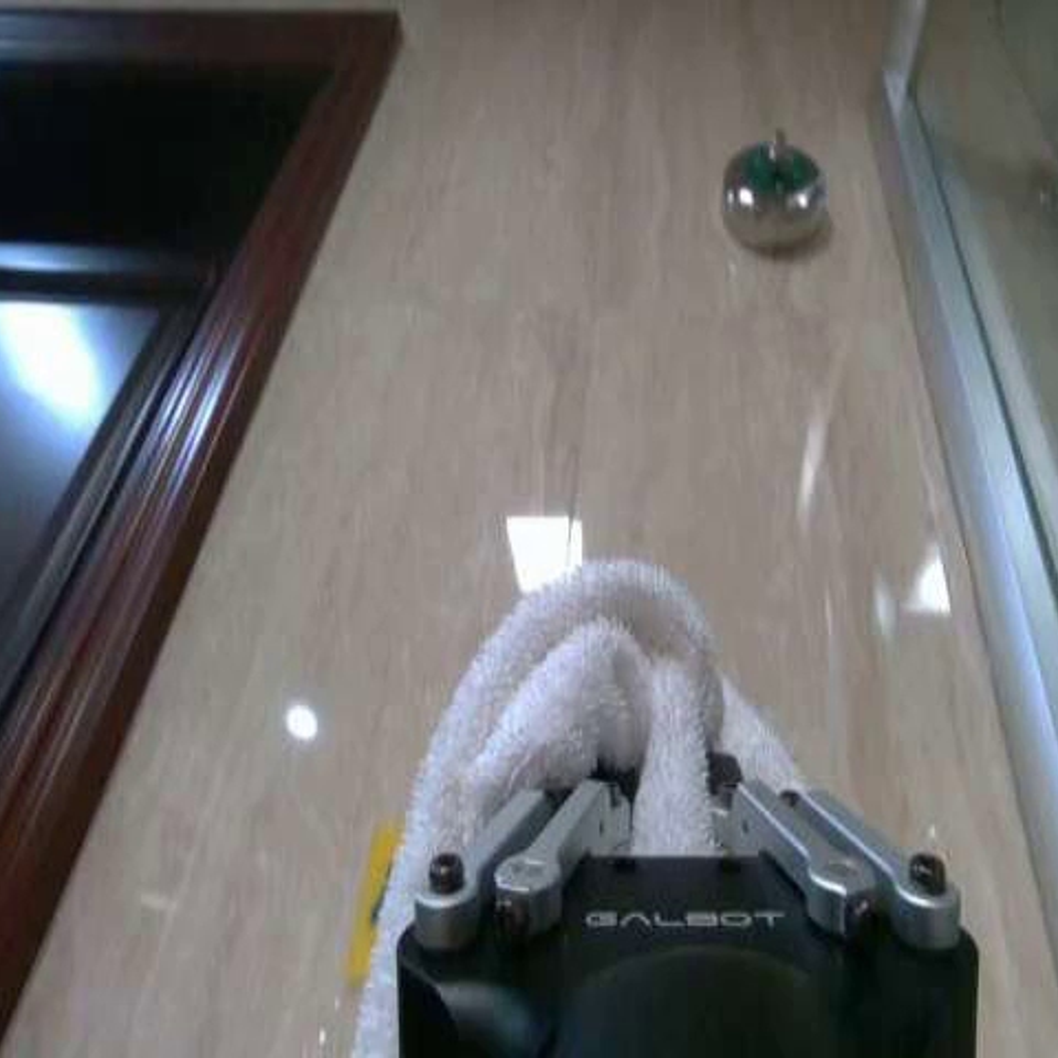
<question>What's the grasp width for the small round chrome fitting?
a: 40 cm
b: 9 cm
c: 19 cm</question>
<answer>b: 9 cm</answer>
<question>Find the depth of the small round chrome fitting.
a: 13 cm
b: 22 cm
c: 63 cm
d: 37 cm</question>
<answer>c: 63 cm</answer>
